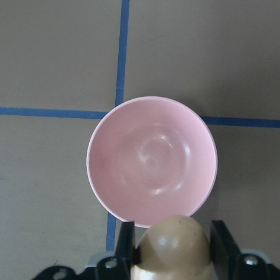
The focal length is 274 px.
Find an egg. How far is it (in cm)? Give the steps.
Position in the image: (173, 247)
Edges: (138, 247), (209, 247)
Size in pixels = 209 - 138 = 71 px
Real size ≈ 3.9 cm
Distance = focal length · real size / size in pixels = 274 · 3.9 / 71 = 15.1 cm
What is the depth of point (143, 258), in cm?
14.8
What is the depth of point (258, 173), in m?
0.33
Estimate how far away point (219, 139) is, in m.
0.34
